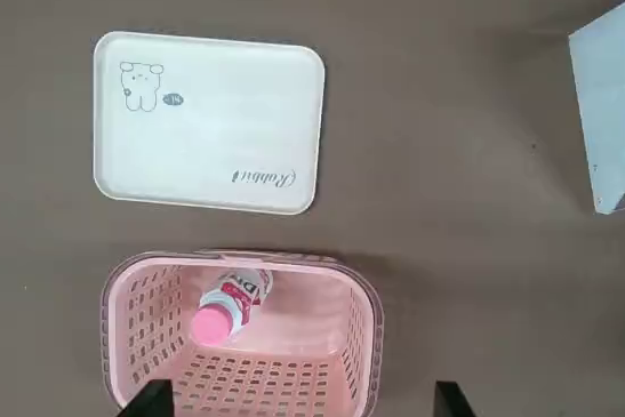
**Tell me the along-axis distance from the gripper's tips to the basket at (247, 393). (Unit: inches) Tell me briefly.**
About 15.2 inches, forward only.

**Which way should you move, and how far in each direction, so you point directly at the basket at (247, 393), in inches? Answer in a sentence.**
Slide 4.1 inches to the left and 7.5 inches down.

